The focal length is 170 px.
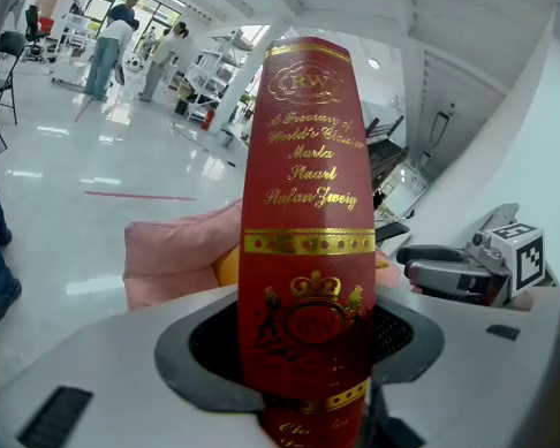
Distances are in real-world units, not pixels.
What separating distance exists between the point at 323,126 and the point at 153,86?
13.734ft

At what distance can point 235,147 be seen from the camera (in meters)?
2.89

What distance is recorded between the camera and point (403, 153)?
395.5 cm

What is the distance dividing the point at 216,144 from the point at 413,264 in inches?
130.49

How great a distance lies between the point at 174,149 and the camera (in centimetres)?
201.7

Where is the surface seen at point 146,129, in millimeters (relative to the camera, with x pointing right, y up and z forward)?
(-1876, 1217, 1904)

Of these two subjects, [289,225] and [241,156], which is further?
[241,156]

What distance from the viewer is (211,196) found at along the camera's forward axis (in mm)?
1813

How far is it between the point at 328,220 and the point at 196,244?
573 millimetres

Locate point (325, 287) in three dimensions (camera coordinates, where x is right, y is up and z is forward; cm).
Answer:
(1.7, -2.5, 6.7)

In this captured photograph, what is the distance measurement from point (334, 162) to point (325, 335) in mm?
74

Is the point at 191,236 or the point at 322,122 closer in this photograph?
the point at 322,122

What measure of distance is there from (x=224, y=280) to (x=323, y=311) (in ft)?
2.01

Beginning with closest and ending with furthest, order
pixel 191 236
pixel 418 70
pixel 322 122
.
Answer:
pixel 322 122, pixel 191 236, pixel 418 70

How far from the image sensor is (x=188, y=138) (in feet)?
7.95

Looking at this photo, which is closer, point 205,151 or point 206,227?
point 206,227

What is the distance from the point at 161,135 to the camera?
6.693 ft

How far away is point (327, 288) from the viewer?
6.7 centimetres

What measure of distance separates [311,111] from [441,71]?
2.94 m

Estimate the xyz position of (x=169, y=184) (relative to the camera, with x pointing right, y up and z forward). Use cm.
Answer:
(-107.6, 35.0, 154.4)

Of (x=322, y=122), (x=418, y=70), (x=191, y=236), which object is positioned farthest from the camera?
(x=418, y=70)

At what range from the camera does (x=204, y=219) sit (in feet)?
1.99

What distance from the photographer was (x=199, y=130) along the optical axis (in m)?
2.90
